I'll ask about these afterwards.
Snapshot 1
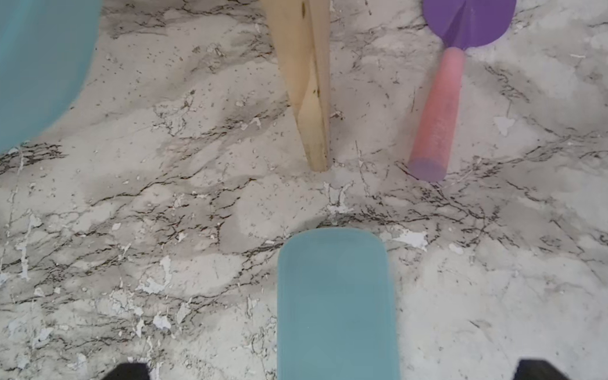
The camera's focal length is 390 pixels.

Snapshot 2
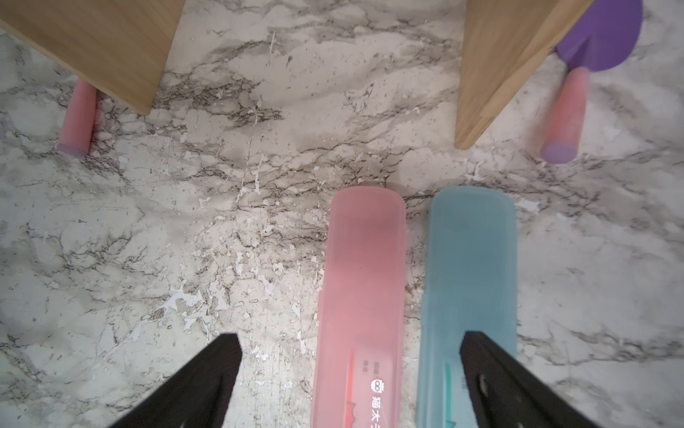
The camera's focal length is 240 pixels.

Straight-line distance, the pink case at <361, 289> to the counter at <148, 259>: 240 millimeters.
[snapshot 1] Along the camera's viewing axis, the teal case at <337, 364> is 248 millimeters out.
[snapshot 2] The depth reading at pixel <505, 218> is 217 millimeters.
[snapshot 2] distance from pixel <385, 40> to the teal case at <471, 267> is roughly 255 millimeters
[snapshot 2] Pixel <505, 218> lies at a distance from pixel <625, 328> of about 130 millimeters.
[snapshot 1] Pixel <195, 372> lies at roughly 268 millimeters from the camera.
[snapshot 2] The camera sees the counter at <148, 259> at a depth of 267 millimeters.
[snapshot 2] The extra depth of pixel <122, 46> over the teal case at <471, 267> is 47 millimeters.
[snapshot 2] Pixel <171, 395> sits 64 millimeters from the camera.
